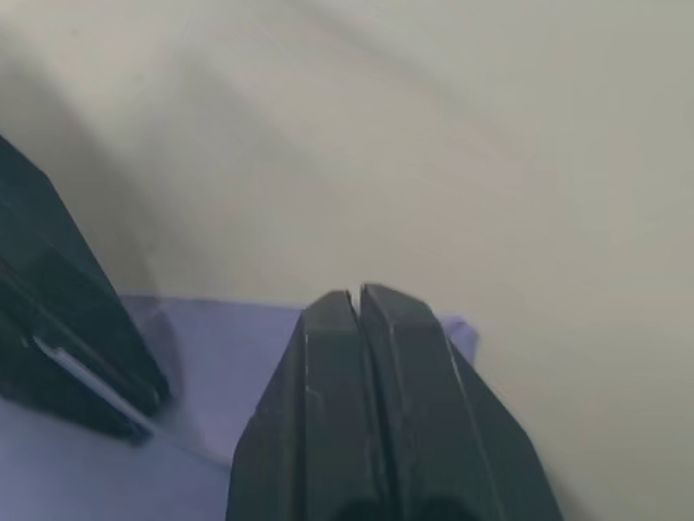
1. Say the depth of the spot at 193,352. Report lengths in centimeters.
about 11.0 centimeters
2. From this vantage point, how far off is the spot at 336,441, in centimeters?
about 6.3 centimeters
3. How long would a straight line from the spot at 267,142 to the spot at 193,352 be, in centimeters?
about 5.3 centimeters
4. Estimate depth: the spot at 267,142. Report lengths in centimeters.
about 13.9 centimeters
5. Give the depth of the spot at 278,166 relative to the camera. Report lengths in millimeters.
about 135 millimeters
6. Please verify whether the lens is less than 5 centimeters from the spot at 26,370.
no
